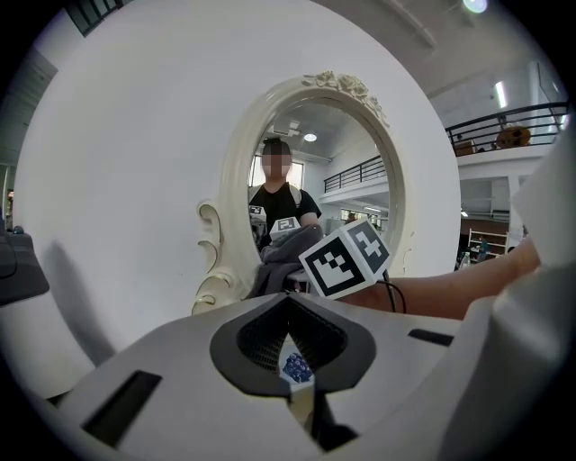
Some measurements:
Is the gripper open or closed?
Mostly closed, around a small item.
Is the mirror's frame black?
No, the mirror's frame is cream-white.
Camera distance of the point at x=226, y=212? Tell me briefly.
The depth of the point at x=226, y=212 is 8 inches.
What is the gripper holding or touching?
It seems to be holding a small white item with a blue pattern.
